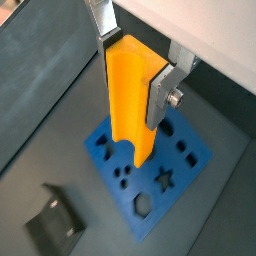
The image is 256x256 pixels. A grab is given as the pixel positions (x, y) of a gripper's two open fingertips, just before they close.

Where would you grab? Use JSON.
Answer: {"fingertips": [[52, 205], [80, 204]]}

